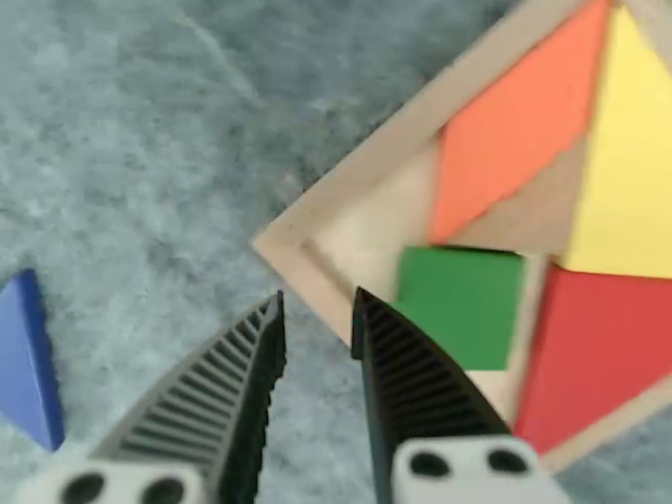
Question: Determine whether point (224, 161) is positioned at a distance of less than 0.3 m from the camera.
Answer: Yes

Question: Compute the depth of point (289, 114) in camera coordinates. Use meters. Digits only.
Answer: 0.127

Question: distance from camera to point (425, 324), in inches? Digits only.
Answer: 5.5

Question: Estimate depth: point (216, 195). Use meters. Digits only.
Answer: 0.134

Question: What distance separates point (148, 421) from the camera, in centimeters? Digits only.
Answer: 8.3

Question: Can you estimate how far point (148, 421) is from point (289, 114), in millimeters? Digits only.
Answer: 82

